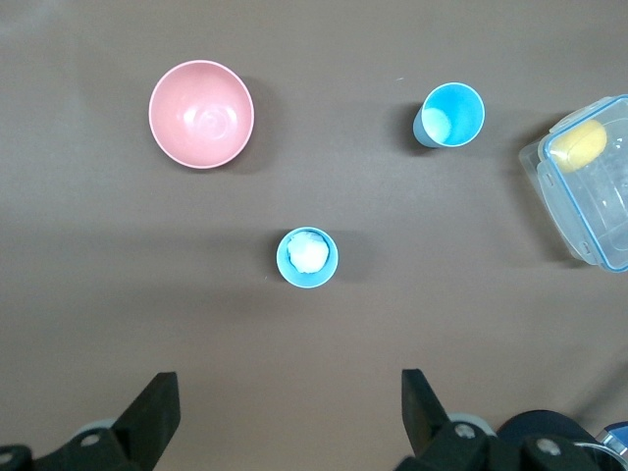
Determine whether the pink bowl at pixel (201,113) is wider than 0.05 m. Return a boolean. true
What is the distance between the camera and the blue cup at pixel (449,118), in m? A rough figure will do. It's 0.52 m away.
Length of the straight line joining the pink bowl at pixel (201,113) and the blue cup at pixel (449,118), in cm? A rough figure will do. ~34 cm
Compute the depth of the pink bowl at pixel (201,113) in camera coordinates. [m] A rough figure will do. The camera is 0.51 m from the pink bowl at pixel (201,113).
